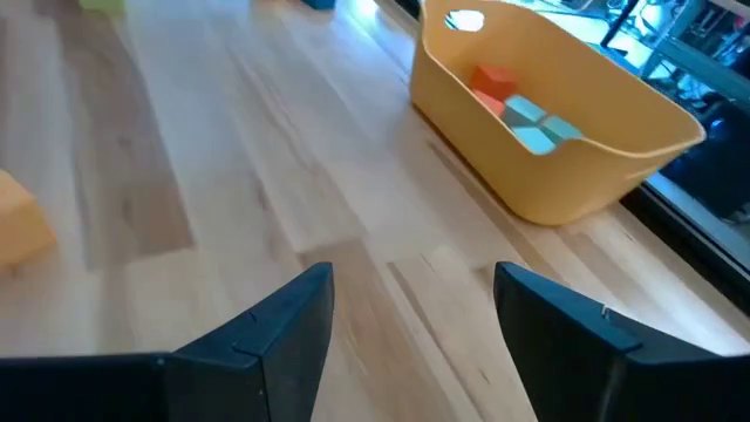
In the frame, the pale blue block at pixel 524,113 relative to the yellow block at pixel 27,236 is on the right.
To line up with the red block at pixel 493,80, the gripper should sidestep right.
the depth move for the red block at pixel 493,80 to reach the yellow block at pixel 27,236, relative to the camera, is closer
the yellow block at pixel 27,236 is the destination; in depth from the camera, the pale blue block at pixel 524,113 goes closer
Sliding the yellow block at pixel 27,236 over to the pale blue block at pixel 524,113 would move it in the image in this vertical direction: up.
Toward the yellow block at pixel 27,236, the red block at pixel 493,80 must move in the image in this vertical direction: down.
